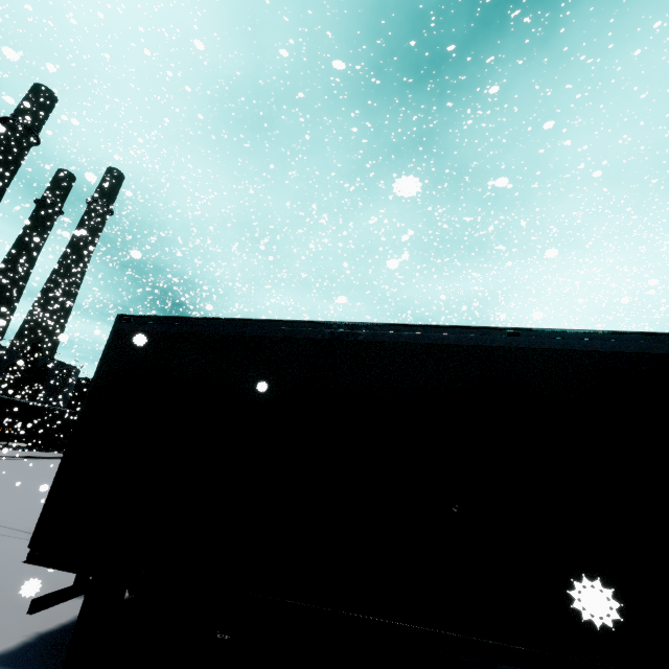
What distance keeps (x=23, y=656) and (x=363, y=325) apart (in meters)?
4.84

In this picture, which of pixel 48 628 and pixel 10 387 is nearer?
pixel 48 628

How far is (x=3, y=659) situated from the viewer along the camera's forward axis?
10.7ft

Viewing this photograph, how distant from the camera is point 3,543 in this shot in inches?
259

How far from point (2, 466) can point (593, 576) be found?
31.4m

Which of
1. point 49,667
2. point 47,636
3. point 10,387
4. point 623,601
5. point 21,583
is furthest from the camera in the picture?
point 10,387

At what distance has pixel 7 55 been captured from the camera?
3.00 m

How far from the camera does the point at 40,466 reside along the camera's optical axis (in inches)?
979

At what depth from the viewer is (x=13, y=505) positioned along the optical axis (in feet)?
36.5

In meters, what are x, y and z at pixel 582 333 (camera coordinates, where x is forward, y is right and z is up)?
(3.49, 2.59, 0.01)

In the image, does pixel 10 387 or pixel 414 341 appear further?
pixel 10 387

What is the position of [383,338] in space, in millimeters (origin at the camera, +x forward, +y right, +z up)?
(3777, 549, -41)

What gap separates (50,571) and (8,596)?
0.88m

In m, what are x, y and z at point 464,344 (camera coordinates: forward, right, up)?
(3.60, 1.40, -0.11)

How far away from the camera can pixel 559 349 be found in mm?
3432

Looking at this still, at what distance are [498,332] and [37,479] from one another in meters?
24.2

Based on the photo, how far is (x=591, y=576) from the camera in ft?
8.91

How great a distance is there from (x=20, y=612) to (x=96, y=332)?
23.1ft

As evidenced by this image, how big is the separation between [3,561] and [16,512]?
6352mm

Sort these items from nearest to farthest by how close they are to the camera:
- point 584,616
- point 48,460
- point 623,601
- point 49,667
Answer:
1. point 584,616
2. point 623,601
3. point 49,667
4. point 48,460

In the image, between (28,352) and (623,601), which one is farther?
(28,352)

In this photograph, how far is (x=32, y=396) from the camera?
4984 centimetres

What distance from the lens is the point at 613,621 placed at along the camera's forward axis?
2.59 m
